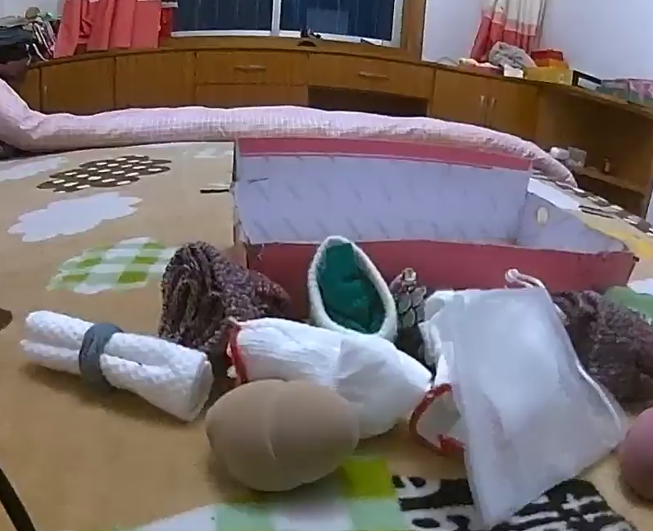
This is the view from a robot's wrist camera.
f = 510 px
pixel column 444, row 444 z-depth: 18.6 centimetres.
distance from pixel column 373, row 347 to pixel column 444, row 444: 4.8 centimetres.
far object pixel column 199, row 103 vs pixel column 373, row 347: Pixel column 199, row 103.
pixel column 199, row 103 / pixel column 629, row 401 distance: 230.6 centimetres.
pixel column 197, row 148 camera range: 97.1 centimetres.
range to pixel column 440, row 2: 257.7 centimetres.
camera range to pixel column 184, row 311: 21.8 centimetres.
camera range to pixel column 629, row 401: 22.9 centimetres.
